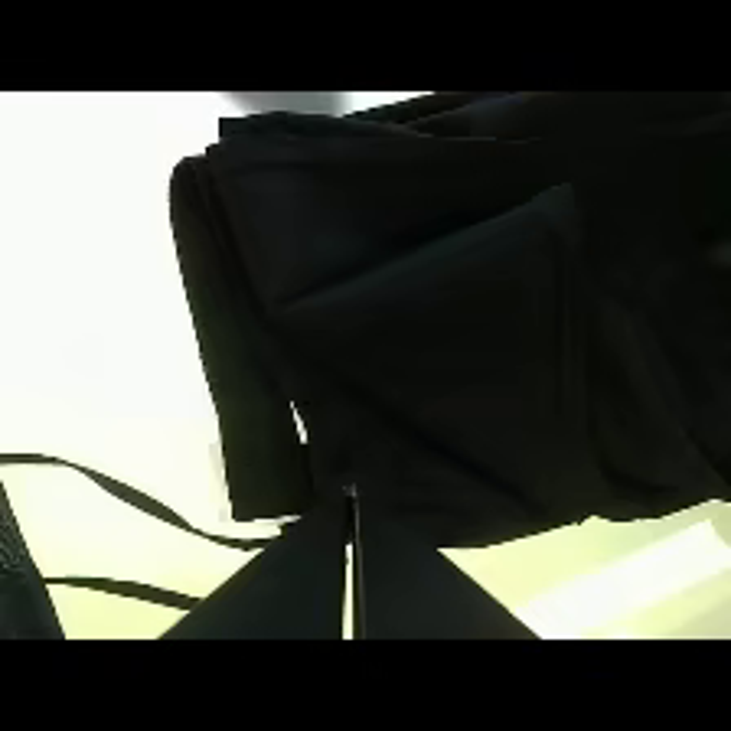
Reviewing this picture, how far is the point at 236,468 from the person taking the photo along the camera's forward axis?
375 millimetres

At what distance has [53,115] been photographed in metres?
0.38

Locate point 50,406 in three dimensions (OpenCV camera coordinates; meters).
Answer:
(-0.137, 0.013, 0.371)

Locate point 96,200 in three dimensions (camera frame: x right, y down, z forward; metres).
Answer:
(-0.119, -0.087, 0.382)

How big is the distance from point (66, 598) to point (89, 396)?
9.5cm

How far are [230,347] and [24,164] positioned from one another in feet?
0.44

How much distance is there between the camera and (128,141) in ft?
1.27

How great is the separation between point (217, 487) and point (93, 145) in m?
0.18

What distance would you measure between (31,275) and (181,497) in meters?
0.13

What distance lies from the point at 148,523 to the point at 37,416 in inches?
2.87

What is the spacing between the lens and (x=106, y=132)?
38.6 cm

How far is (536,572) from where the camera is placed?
0.41 meters

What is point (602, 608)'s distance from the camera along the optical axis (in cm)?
41.9

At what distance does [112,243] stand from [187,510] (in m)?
0.14

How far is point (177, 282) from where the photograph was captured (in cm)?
38.5

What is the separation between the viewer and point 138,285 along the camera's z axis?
1.252 ft

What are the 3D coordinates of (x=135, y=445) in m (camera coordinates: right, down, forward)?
(-0.098, 0.032, 0.376)

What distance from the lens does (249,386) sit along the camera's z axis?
0.37 m
